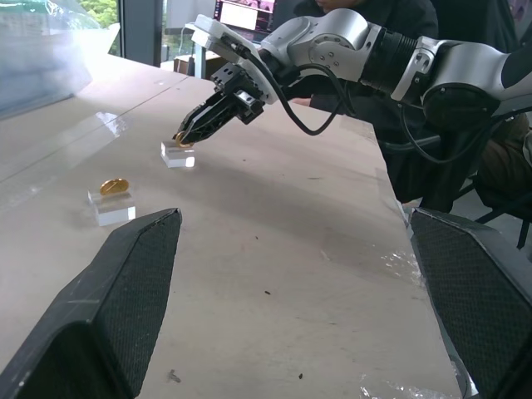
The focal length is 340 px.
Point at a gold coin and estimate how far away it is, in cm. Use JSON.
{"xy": [115, 186], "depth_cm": 28.1}
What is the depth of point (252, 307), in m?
0.220
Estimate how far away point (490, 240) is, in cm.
7.2
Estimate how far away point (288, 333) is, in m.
0.209
